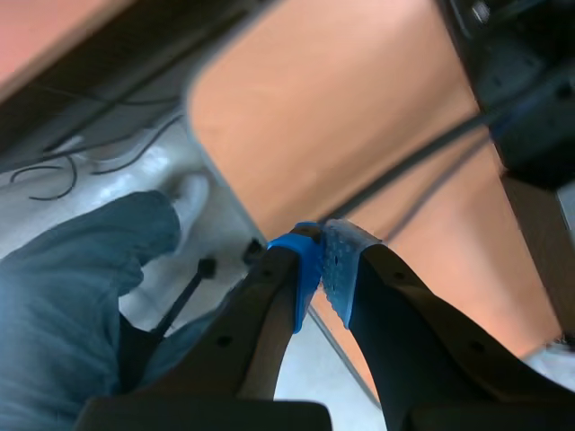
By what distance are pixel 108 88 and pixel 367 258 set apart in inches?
20.41

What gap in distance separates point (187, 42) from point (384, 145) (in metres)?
0.33

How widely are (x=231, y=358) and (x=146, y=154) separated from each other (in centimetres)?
111.7

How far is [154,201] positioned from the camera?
95.3cm

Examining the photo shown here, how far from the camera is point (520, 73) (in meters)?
0.31

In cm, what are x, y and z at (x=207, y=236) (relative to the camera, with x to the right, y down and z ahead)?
(-26.9, 4.5, 115.1)

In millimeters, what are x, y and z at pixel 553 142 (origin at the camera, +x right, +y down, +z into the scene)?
(250, -76, 332)

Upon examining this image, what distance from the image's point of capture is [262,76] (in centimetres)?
31.3

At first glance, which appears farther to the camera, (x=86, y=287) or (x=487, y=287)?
(x=86, y=287)

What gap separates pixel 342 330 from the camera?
0.40 meters

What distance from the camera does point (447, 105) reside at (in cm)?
32.4

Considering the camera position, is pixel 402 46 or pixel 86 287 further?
pixel 86 287

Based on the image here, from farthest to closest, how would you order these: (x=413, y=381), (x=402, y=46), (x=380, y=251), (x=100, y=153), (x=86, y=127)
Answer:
(x=100, y=153) > (x=86, y=127) > (x=402, y=46) > (x=380, y=251) > (x=413, y=381)

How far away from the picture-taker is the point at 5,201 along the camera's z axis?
1.06m

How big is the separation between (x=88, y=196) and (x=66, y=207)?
81 millimetres

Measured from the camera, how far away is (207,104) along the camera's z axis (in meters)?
0.32

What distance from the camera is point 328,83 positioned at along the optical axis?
31.5cm

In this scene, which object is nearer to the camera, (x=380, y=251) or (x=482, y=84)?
(x=380, y=251)

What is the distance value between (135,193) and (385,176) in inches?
32.21

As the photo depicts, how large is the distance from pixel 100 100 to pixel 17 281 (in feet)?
1.16

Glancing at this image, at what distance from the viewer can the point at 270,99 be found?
1.045 ft

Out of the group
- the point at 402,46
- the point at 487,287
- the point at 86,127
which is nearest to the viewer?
the point at 402,46

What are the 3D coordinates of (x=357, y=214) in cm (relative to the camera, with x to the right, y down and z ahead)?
(6.6, -0.9, 35.3)
